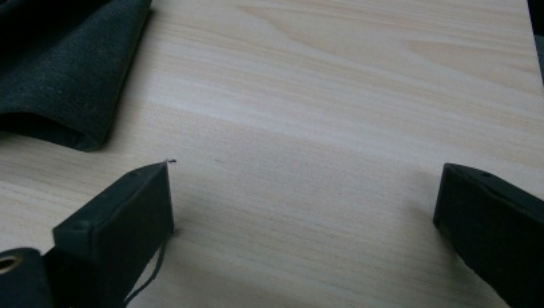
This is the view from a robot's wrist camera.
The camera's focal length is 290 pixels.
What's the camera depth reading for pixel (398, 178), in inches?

4.9

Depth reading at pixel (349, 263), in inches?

4.3

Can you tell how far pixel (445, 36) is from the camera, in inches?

6.4

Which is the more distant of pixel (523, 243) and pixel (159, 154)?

pixel (159, 154)

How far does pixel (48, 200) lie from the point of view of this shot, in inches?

4.9

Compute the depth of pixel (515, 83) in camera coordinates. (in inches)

5.8

